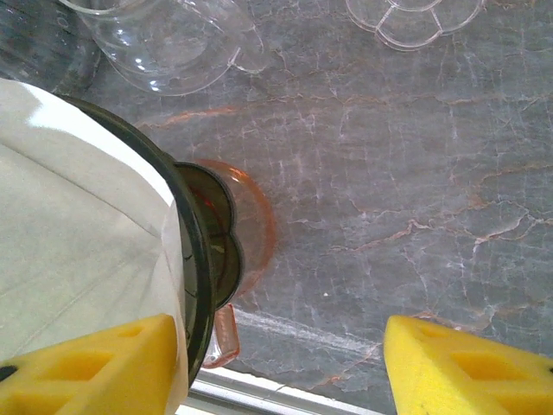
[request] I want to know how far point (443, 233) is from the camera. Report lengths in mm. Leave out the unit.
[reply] 240
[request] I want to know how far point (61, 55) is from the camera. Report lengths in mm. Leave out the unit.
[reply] 223
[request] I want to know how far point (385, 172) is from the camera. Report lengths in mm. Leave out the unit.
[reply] 242
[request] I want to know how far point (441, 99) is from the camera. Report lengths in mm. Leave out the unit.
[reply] 237
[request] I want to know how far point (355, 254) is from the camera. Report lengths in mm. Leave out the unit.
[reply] 246
